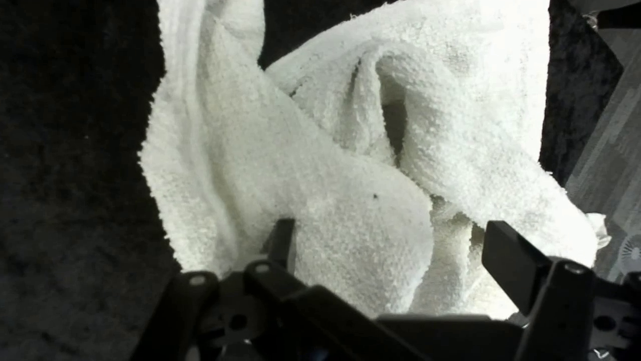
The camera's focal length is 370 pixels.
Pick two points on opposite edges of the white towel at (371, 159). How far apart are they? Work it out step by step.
Real size ~ 18.1 cm
Endpoints: (140, 159), (536, 159)
Size in pixels = 536 - 140 = 396 px
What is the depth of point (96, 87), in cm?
15.3
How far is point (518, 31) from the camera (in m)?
0.213
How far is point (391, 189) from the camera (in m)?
0.157
